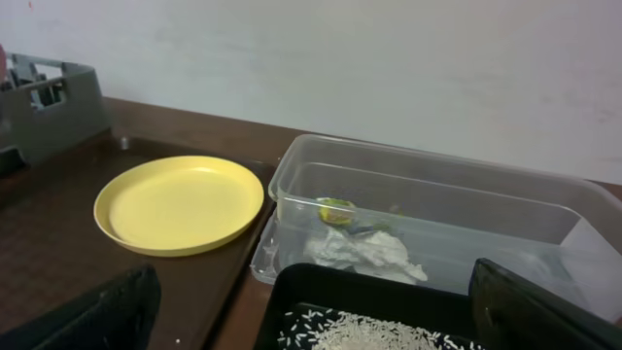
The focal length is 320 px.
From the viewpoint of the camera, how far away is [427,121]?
1.845 feet

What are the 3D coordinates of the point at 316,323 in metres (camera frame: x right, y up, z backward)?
(0.007, -0.126, -0.264)

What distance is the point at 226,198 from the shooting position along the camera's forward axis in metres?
0.397

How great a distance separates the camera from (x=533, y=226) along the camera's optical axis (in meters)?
0.350

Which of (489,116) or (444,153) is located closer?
(489,116)

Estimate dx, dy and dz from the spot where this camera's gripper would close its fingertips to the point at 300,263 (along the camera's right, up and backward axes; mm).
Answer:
(-6, -41, -171)

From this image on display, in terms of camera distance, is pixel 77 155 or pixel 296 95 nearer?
pixel 77 155

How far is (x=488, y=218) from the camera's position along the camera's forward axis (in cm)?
35.8

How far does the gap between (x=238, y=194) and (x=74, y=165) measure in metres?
0.241

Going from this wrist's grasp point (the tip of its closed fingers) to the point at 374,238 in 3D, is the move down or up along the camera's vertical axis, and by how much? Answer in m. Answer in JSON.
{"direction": "down", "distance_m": 0.022}

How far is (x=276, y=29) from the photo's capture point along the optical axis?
21.39 inches

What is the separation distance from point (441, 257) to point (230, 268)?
0.195 metres

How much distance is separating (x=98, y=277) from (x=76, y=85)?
0.345 m

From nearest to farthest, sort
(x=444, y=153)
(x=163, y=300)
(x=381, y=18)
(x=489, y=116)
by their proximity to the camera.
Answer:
(x=163, y=300) → (x=381, y=18) → (x=489, y=116) → (x=444, y=153)

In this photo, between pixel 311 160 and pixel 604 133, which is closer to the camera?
pixel 311 160

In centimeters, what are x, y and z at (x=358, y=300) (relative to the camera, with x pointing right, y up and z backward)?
(4.3, -10.9, -27.0)

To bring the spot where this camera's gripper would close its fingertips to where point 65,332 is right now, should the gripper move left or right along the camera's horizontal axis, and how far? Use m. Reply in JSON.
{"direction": "left", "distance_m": 0.050}

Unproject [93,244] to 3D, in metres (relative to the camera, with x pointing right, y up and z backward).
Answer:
(-0.217, -0.072, -0.316)

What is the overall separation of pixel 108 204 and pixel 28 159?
0.570 ft

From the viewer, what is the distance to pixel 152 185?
406 mm

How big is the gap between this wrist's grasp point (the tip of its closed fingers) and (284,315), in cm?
19.4

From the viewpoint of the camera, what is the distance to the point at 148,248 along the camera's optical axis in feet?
0.998

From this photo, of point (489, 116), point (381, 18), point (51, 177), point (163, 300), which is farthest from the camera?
point (489, 116)

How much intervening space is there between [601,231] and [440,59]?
1.068ft

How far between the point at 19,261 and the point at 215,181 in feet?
0.691

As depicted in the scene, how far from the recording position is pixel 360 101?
57.1cm

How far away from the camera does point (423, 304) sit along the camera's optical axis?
25.9 centimetres
